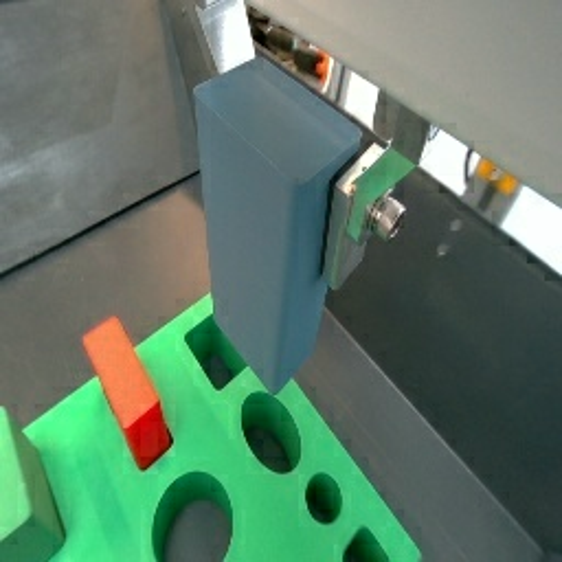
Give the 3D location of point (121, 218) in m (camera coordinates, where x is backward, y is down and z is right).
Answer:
(-0.434, -0.060, -0.194)

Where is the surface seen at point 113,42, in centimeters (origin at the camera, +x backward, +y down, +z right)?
(-43.7, -23.1, -20.8)

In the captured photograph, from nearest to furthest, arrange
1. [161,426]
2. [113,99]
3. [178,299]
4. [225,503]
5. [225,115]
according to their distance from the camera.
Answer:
1. [225,115]
2. [161,426]
3. [225,503]
4. [178,299]
5. [113,99]

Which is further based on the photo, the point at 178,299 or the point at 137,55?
the point at 137,55

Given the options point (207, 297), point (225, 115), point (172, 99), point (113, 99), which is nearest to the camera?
point (225, 115)

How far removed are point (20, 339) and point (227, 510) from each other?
244mm

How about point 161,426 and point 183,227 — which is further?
point 183,227

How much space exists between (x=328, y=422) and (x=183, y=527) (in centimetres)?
14.3

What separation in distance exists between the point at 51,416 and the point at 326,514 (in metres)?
0.218

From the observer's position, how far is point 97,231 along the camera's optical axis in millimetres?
419

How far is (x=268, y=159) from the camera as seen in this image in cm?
10.4

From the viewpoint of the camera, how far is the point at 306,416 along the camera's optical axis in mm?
274

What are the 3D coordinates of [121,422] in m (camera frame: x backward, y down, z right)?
(-0.204, 0.064, -0.092)

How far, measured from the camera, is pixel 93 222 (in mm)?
418

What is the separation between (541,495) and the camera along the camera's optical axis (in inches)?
11.01

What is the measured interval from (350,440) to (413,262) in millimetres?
137

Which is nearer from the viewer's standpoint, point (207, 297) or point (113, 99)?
point (207, 297)

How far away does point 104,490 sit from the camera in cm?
23.1

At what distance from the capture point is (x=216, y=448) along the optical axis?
0.831 feet

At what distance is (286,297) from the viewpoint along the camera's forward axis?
0.132 metres

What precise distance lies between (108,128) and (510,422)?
49.4cm

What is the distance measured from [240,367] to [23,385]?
200 mm

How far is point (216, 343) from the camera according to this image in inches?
13.40
